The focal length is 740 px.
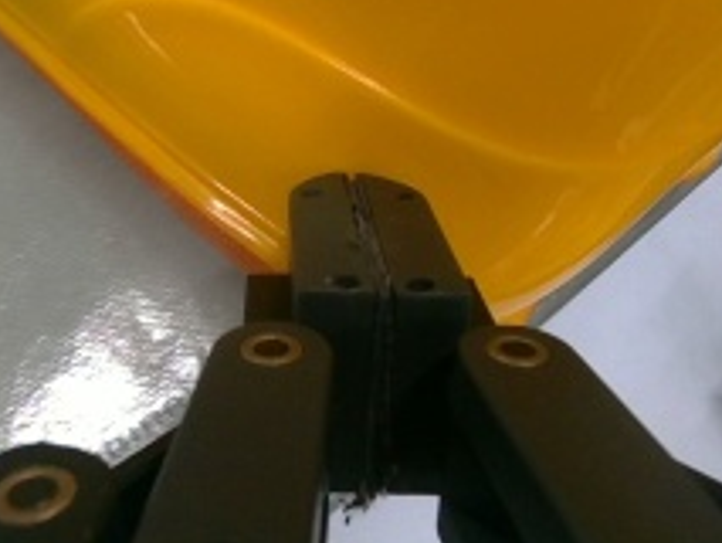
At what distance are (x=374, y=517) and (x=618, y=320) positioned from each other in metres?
0.176

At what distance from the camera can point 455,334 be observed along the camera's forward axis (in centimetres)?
8.7

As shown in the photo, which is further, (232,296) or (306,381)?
(232,296)

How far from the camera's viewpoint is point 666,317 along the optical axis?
0.421m

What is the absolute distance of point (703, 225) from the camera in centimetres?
45.5

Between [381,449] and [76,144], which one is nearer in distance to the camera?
[381,449]

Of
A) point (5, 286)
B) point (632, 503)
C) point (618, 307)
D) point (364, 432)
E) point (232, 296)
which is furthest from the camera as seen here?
point (618, 307)

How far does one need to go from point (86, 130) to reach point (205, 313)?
9.6cm

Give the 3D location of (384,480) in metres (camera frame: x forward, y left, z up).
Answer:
(0.092, -0.003, -0.026)

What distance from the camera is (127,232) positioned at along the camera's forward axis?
30.8 cm

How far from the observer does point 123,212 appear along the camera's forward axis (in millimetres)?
309

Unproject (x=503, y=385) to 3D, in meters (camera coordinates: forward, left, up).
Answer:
(0.075, -0.014, -0.011)

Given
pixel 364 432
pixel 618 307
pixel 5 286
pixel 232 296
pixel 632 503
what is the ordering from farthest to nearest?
pixel 618 307 > pixel 232 296 > pixel 5 286 > pixel 364 432 > pixel 632 503

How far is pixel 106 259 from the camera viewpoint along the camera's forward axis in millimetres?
301

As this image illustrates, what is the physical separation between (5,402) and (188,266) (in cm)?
9.1

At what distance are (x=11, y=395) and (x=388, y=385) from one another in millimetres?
231

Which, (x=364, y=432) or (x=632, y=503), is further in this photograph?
(x=364, y=432)

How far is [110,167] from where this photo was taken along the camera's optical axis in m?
0.312

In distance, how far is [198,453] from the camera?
0.062 meters

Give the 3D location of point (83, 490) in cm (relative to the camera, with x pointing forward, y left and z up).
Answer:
(5.9, 2.3, -1.8)

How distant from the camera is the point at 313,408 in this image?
0.227 ft

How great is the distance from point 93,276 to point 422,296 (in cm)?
24.2

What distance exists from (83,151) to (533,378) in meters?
0.278
